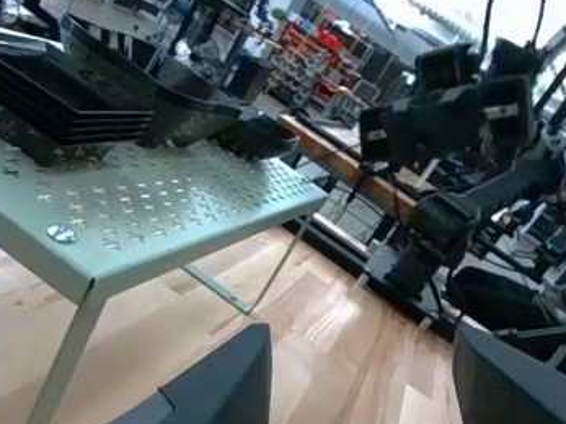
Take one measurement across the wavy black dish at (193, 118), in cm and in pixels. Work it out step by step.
Real size ≈ 10.1 cm
Edges: (62, 39), (209, 135)
Size in pixels = √((209 − 62)² + (135 − 39)²) = 176 px
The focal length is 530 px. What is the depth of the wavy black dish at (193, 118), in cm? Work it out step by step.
Distance from the camera = focal length × real size / size in pixels = 530 × 10.1 / 176 = 30.4 cm
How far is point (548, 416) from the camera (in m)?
0.072
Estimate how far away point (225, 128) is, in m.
0.399
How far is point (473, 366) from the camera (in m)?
0.095
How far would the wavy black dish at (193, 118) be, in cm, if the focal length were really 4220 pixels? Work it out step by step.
Distance from the camera = focal length × real size / size in pixels = 4220 × 10.1 / 176 = 242.2 cm
